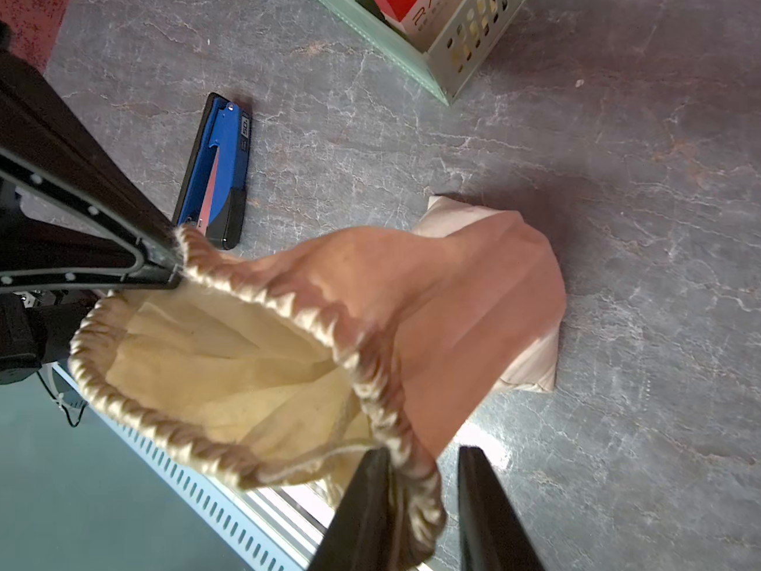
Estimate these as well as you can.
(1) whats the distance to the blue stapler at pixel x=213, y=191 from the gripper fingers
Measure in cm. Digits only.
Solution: 40.8
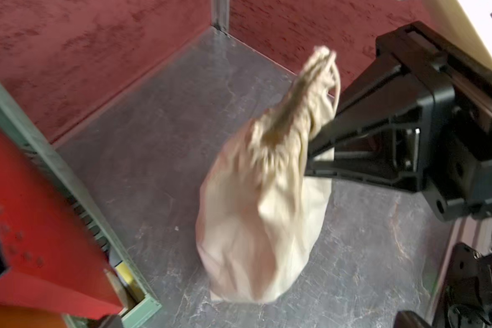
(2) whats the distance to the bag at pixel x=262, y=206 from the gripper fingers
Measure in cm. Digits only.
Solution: 5.9
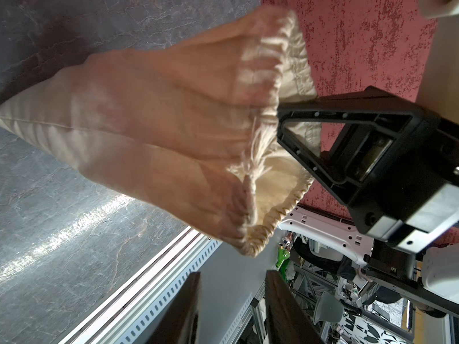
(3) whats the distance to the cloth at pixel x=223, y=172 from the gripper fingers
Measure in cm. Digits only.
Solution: 5.0
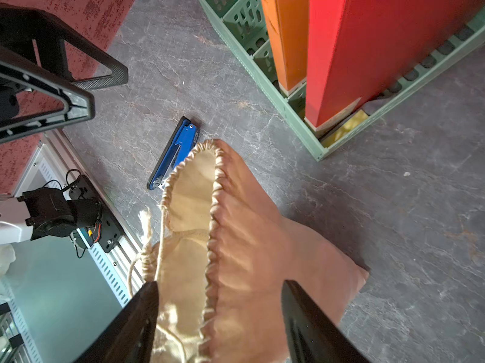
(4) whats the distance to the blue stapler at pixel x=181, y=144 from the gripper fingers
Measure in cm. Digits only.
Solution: 33.2
